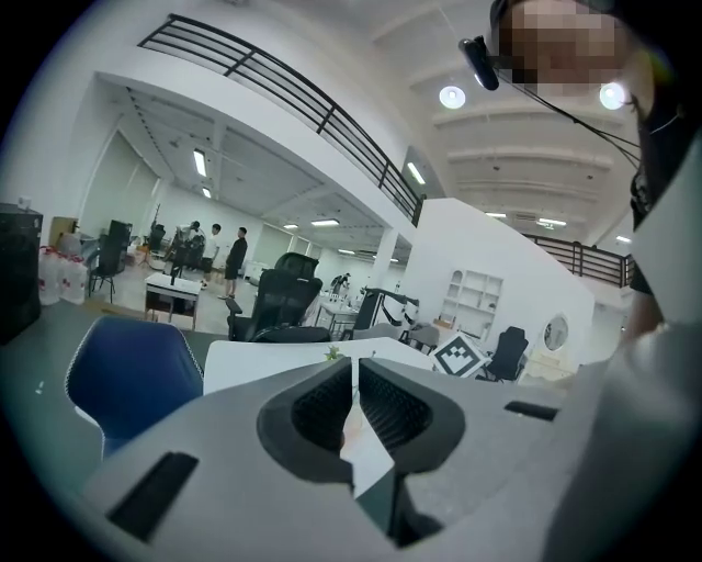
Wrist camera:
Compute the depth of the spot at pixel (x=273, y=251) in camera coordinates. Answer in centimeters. 500.5cm
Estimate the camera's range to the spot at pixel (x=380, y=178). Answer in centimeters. 297.9cm
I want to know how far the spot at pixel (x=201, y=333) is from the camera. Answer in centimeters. 145.1cm
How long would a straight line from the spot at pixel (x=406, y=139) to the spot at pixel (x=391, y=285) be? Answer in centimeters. 431.7cm
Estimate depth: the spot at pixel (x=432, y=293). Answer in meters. 3.136m
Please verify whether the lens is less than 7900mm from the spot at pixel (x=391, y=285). yes
